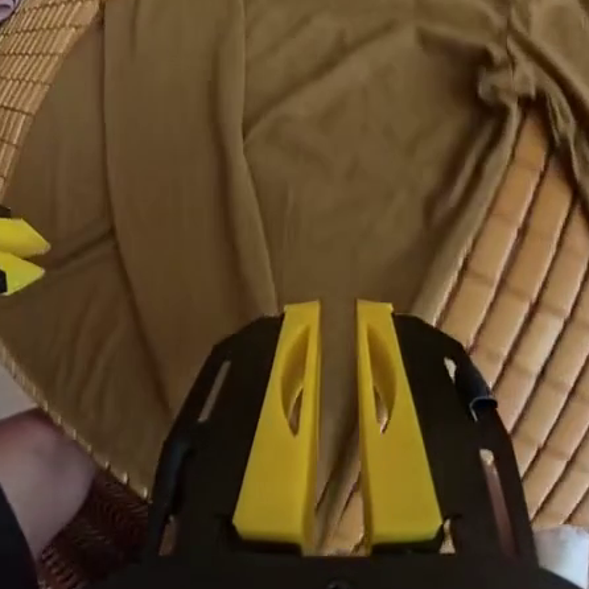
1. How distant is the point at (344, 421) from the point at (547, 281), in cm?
14.2 cm
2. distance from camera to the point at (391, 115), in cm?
20.4 cm
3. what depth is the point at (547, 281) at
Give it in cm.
17.4 cm
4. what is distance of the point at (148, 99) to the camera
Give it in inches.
10.3 in
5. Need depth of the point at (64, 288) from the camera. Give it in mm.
282 mm
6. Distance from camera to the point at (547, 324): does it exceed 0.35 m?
No
